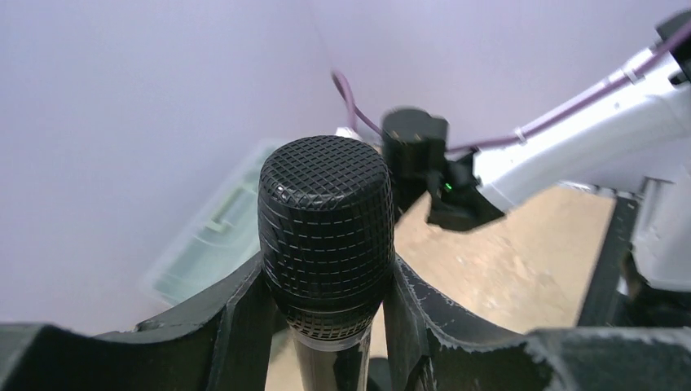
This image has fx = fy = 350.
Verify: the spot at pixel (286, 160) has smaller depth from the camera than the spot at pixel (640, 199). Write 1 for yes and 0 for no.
1
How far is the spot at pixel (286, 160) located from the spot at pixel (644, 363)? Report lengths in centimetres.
It's about 8.3 cm.
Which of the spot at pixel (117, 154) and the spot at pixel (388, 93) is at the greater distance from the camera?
Farther: the spot at pixel (388, 93)
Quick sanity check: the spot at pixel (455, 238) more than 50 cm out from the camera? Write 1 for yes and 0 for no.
1
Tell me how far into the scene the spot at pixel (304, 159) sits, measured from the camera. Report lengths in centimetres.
Estimated at 9.7 cm.
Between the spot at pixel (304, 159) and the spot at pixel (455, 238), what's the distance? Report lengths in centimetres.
I get 67.3 cm.
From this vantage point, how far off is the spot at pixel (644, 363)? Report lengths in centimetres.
Depth: 3.1 cm.
